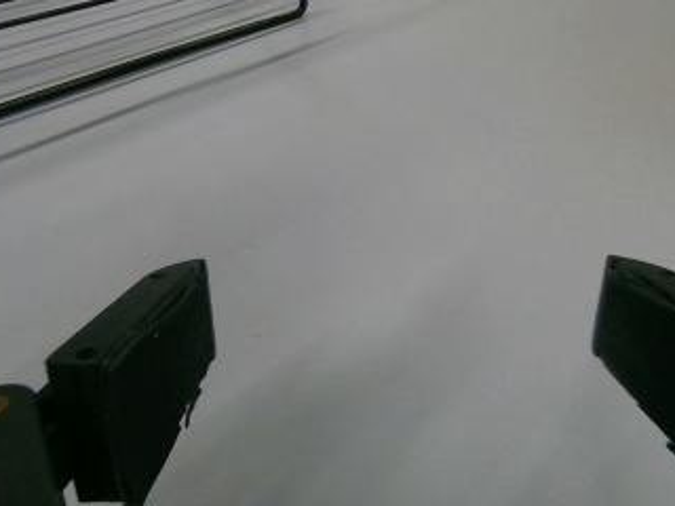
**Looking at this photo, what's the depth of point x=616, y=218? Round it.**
Around 17 cm.

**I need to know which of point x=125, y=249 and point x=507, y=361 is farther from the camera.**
That would be point x=125, y=249.

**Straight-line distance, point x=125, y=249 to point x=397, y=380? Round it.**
Roughly 10 cm in a straight line.

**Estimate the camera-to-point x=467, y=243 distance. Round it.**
16 cm.

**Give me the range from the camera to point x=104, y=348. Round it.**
I'd estimate 6 cm.

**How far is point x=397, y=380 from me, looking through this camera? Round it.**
Approximately 13 cm.

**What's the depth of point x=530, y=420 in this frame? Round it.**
Depth: 13 cm.

